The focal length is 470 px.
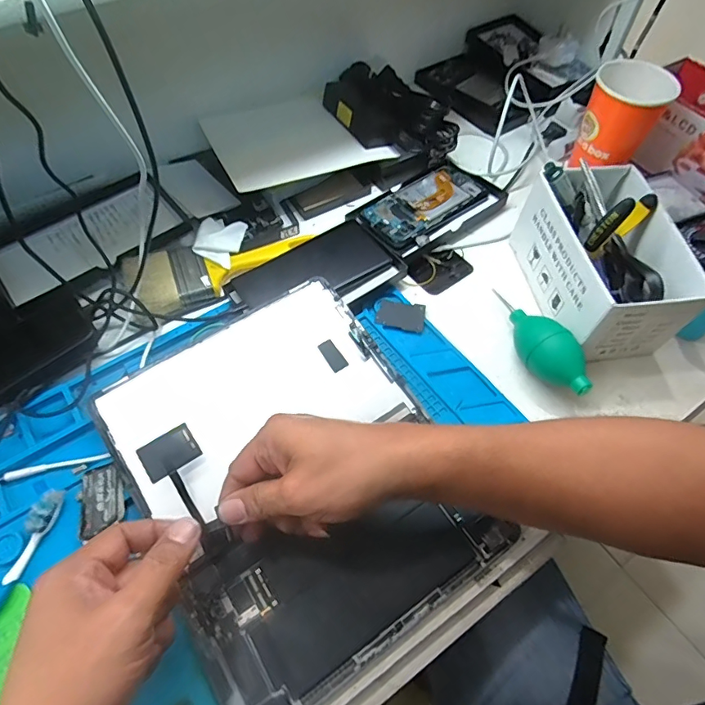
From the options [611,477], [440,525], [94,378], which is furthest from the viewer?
[94,378]

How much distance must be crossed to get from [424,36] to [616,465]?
69.6cm

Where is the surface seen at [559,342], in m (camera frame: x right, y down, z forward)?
(0.187, -0.009, 0.425)

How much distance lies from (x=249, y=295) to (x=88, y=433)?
19.2 centimetres

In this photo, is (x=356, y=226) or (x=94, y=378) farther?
(x=356, y=226)

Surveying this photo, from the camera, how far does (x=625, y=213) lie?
0.406 m

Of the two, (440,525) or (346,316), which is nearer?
(440,525)

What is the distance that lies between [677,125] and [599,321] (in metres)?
0.353

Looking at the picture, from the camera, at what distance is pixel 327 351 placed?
1.436 ft

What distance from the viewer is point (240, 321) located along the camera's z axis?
44.3 cm

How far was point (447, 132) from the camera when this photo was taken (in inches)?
22.59

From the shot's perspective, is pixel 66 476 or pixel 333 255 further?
pixel 333 255

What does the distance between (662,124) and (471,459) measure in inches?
21.81

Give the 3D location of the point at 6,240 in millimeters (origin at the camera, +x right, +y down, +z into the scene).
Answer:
(-373, -121, 503)

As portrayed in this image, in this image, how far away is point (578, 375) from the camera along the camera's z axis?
0.412 metres

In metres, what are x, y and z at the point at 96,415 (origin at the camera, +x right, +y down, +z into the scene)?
(-0.216, 0.053, 0.395)

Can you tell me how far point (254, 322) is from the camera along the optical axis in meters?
0.444

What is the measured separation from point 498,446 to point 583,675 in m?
0.324

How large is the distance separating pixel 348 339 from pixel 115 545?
24.8 centimetres

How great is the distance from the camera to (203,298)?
48.8 centimetres

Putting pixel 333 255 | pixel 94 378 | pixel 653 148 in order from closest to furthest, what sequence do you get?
pixel 94 378, pixel 333 255, pixel 653 148

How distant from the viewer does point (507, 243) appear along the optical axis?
1.826ft

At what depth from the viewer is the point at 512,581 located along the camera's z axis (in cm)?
38.1
